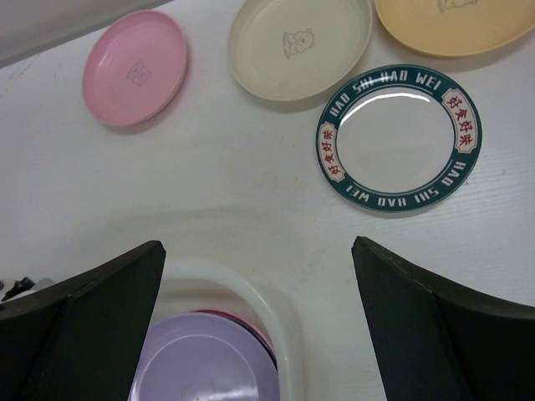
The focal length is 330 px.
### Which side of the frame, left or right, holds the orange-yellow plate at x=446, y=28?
right

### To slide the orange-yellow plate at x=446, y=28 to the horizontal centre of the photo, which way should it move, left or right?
left

